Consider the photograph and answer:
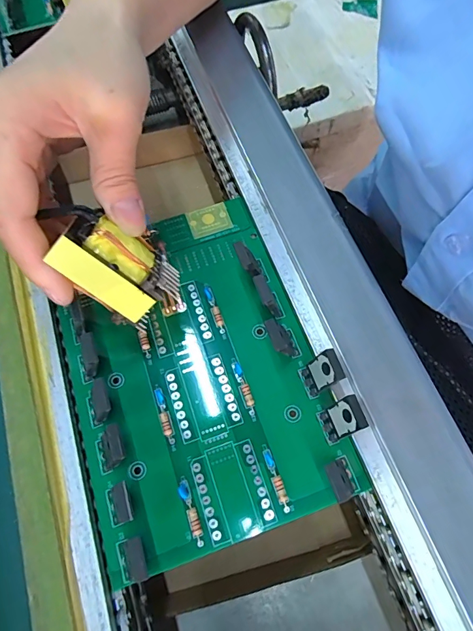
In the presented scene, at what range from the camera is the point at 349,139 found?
2.210 feet

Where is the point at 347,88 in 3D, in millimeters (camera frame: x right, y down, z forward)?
(172, -352, 634)

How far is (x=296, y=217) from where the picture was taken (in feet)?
0.78

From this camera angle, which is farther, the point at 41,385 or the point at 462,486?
the point at 41,385

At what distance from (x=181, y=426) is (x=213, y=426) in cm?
1.5

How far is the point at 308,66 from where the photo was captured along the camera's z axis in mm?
656

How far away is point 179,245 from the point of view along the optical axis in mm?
242

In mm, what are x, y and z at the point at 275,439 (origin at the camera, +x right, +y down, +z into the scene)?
(19, 61, 199)

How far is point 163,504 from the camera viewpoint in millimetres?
189

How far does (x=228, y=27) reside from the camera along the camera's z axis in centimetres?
29.2

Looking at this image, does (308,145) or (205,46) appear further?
(308,145)

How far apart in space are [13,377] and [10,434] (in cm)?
2.7

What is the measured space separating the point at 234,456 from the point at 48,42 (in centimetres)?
20.3

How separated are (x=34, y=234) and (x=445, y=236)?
19.5 cm

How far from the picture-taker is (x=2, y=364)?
20.3 centimetres

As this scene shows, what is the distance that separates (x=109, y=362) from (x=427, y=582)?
17.6 cm

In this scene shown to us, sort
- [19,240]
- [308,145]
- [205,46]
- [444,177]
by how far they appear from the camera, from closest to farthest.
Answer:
1. [19,240]
2. [444,177]
3. [205,46]
4. [308,145]

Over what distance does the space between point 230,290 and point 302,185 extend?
79 millimetres

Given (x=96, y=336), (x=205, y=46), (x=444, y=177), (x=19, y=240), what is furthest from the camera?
(x=205, y=46)

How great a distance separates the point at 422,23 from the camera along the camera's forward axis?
0.20 meters

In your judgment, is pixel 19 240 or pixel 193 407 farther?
pixel 193 407

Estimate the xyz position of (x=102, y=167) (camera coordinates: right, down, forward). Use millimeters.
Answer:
(-59, -65, 180)

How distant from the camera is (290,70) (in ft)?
2.15
